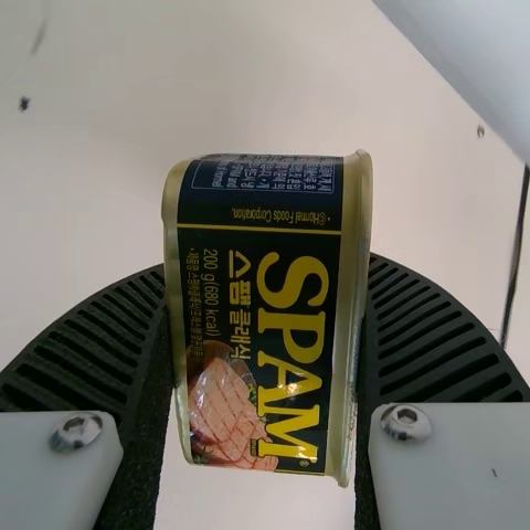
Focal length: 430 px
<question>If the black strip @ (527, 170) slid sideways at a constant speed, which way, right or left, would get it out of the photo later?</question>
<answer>Left.</answer>
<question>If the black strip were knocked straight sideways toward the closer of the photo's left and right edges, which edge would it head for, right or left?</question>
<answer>Right.</answer>
